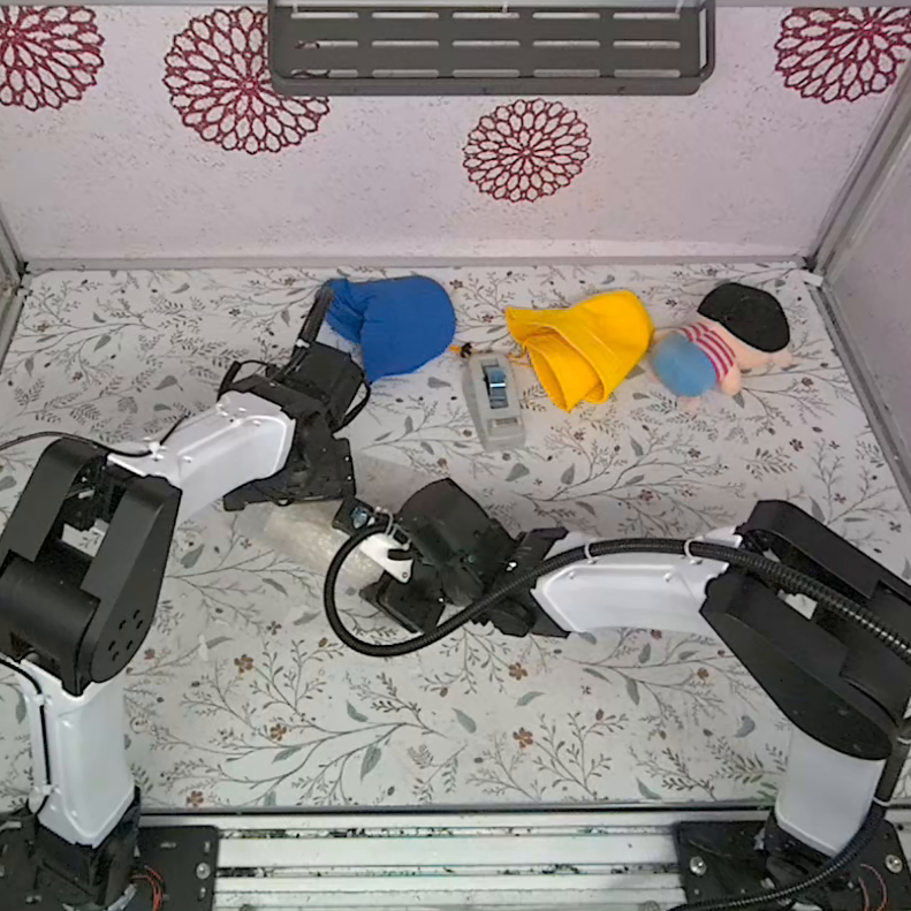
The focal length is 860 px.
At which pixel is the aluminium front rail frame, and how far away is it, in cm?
(288, 872), 77.2 cm
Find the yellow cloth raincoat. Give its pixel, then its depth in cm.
(581, 348), 104.5 cm
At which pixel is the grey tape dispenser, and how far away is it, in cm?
(495, 377), 105.0 cm
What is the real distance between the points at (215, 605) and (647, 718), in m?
0.454
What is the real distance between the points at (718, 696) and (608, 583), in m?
0.360
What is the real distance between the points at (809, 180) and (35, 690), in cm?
111.3
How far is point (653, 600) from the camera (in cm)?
57.4
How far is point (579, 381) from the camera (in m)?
1.049
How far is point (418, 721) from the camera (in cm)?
84.1
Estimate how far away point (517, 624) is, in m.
0.681
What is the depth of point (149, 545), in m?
0.509
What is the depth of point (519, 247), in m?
1.274
